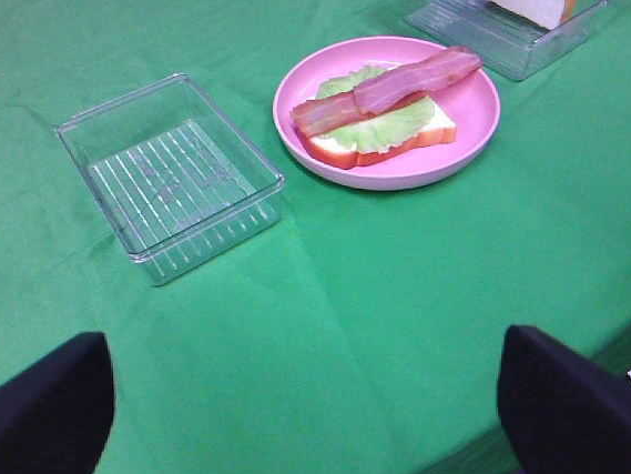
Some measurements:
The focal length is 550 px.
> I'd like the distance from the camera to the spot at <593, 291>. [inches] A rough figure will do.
Approximately 16 inches.
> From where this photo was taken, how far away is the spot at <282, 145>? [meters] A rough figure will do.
Approximately 0.53 meters.
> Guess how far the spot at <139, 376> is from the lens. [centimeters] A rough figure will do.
Approximately 39 centimeters.
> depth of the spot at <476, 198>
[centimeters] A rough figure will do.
Approximately 48 centimeters.
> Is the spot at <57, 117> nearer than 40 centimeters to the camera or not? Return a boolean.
False
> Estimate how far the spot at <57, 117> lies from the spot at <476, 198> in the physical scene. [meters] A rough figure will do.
Approximately 0.44 meters.
